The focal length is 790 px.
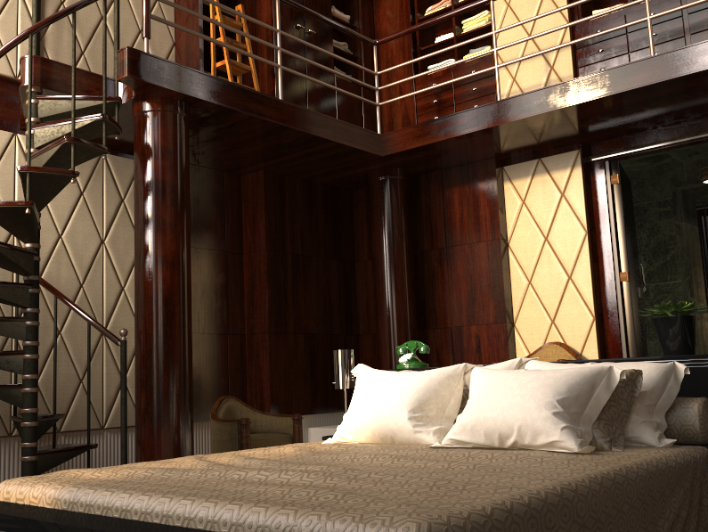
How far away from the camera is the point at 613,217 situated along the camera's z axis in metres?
5.53

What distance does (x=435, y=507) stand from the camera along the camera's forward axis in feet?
4.77

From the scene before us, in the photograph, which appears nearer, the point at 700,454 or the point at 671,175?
the point at 700,454

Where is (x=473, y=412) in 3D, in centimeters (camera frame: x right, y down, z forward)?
(38, 47, 254)

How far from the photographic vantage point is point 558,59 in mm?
5725

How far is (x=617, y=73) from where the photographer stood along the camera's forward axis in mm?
4674

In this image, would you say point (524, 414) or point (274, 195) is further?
point (274, 195)

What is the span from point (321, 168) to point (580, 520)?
4484 mm

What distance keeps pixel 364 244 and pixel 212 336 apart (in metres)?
1.61

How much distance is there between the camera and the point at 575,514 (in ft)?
5.60

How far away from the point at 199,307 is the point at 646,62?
325cm

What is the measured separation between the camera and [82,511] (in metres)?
1.88

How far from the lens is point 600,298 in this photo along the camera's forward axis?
5.52 metres

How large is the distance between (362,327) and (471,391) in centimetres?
386

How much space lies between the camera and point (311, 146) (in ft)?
17.6

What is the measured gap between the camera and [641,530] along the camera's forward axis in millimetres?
1982

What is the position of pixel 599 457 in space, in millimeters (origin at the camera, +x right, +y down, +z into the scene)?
(679, 530, 2222)

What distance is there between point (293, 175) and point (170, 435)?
2.61 meters

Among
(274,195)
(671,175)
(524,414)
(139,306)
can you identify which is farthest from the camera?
(671,175)

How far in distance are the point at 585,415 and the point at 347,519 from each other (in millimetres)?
1258

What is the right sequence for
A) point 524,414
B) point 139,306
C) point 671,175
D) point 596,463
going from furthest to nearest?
point 671,175, point 139,306, point 524,414, point 596,463

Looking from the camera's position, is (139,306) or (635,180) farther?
(635,180)

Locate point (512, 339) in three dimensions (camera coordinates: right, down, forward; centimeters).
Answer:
(113, 52, 573)
